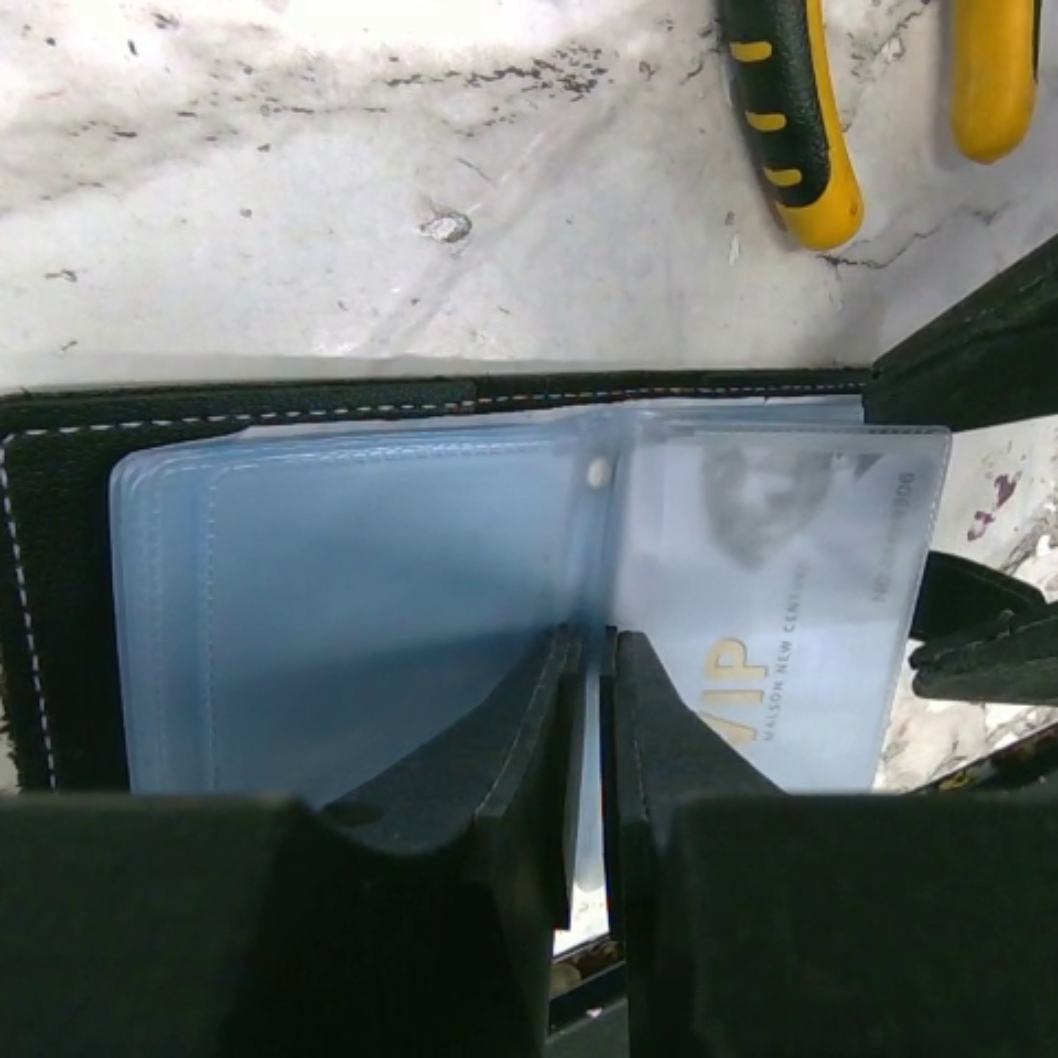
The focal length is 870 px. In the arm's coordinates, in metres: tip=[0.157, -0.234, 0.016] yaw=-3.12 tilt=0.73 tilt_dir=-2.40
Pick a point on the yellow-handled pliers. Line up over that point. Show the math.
Yellow-handled pliers: pixel (772, 34)
Where the gripper would land: (592, 649)
Error right in the picture ≈ 0.026 m
Error up in the picture ≈ 0.093 m
Picture right, in the arm's axes = (cos(yaw), sin(yaw)) = (cos(-3.12), sin(-3.12)) = (-1.000, -0.022)
Picture up, in the arm's axes = (-sin(yaw), cos(yaw)) = (0.022, -1.000)
Move = error right × picture right + error up × picture up = 0.026 × (-1.000, -0.022) + 0.093 × (0.022, -1.000) = (-0.024, -0.094) m
Target = tip + move = (0.157, -0.234) + (-0.024, -0.094) = (0.133, -0.328) m
Length of the move = √((-0.024)² + (-0.094)²) = 0.097 m
Already lined up (within 0.02 m)? 0.097 ≥ 0.02, so no
